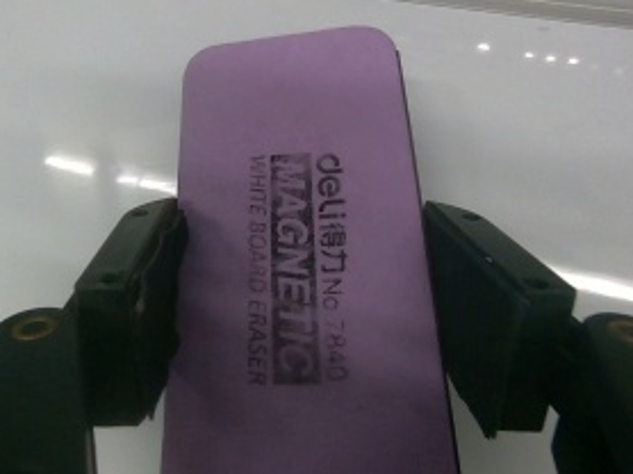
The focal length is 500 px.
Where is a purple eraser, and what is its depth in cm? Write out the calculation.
Location: (308, 397)
Endpoints: (185, 257), (424, 257)
Size in the image = 424 − 185 = 239 px
Real size ≈ 4.1 cm
Depth = focal length × real size ÷ size in the image = 500 × 4.1 ÷ 239 = 8.6 cm
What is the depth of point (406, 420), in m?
0.075
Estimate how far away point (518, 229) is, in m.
0.128
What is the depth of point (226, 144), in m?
0.096
